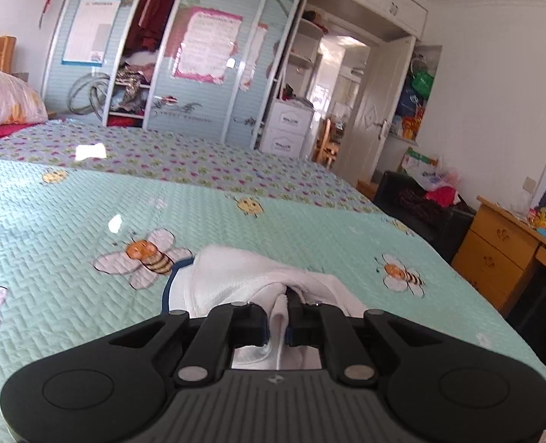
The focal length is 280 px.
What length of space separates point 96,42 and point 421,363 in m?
2.59

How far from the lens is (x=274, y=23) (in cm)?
192.2

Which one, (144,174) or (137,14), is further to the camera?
(137,14)

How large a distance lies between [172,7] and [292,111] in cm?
138.5

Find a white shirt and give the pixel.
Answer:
(241, 272)

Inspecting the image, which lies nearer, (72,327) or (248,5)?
(72,327)

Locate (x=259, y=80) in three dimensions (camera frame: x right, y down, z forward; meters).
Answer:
(-0.115, -1.169, 2.136)

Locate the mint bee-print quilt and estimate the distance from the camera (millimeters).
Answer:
(317, 231), 751 millimeters

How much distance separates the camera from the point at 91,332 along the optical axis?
0.27 meters

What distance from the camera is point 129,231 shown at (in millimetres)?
503

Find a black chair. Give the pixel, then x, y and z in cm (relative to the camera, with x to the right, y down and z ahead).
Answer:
(446, 230), at (88.0, 4.7, 124.1)

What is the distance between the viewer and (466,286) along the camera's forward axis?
2.164 feet

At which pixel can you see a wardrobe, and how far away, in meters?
(166, 60), 1.856 meters

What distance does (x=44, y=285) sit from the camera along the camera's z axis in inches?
11.85

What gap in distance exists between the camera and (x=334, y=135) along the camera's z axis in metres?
4.84

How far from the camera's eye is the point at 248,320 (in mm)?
97

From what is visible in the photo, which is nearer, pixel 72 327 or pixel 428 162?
pixel 72 327

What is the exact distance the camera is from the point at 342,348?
70mm

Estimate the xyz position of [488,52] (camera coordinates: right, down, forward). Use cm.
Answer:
(169.2, -134.6, 142.5)

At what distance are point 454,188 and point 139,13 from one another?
9.097 ft

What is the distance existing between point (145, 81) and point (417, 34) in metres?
2.60

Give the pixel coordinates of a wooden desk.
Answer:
(507,246)
